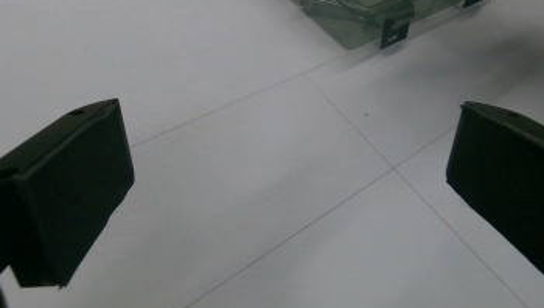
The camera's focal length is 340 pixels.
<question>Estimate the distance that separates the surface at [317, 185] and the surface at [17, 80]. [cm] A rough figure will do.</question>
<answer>Approximately 20 cm.</answer>
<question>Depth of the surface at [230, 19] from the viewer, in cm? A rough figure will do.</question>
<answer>27 cm.</answer>
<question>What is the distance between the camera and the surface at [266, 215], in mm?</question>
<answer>Approximately 185 mm.</answer>
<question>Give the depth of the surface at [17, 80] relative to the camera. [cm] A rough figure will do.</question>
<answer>Estimated at 21 cm.</answer>
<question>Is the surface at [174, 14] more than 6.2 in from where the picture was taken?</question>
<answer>yep</answer>
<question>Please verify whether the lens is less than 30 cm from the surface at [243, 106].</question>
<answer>yep</answer>
